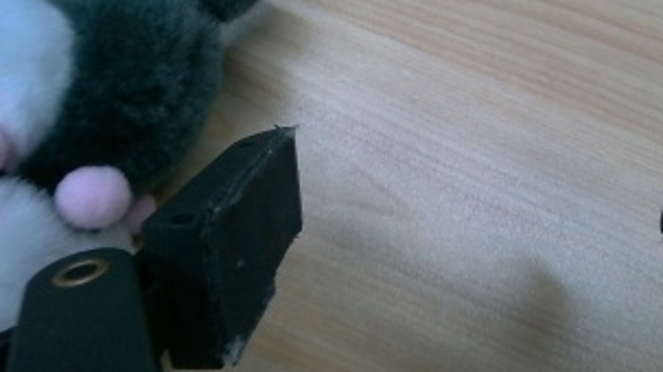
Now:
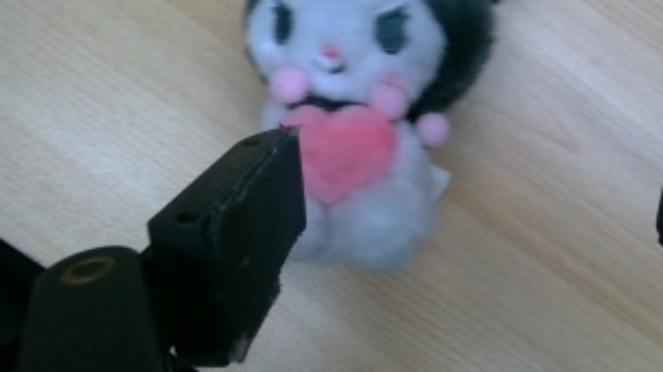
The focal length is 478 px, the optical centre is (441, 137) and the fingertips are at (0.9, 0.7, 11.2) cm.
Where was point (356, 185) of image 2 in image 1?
out of view
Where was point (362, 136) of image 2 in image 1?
out of view
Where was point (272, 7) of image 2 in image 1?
out of view
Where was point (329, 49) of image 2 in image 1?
out of view
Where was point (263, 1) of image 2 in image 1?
out of view
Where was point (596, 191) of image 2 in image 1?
[450, 269]
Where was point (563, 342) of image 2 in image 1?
out of view
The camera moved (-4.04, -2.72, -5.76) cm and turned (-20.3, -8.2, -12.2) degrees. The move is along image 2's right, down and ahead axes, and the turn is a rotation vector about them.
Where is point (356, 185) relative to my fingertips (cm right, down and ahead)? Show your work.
In image 1: out of view, so can't triangulate
Depth by eye ~ 11.7 cm
Right of the camera = (x - centre x) * depth / focal length = (356 - 441) * 11.7 / 478 = -2.1 cm
Down from the camera = (y - centre y) * depth / focal length = (185 - 137) * 11.7 / 478 = 1.2 cm
From the fingertips = (right, down, depth) - fingertips = (-2.1, 1.2, 11.7) - (0.9, 0.7, 11.2) = (-3.0, 0.5, 0.5) cm
Between the fingers? maybe
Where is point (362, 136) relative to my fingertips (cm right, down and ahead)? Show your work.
In image 1: out of view, so can't triangulate
Depth by eye ~ 11.9 cm
Right of the camera = (x - centre x) * depth / focal length = (362 - 441) * 11.9 / 478 = -2.0 cm
Down from the camera = (y - centre y) * depth / focal length = (136 - 137) * 11.9 / 478 = 0.0 cm
From the fingertips = (right, down, depth) - fingertips = (-2.0, 0.0, 11.9) - (0.9, 0.7, 11.2) = (-2.9, -0.7, 0.7) cm
Between the fingers? maybe
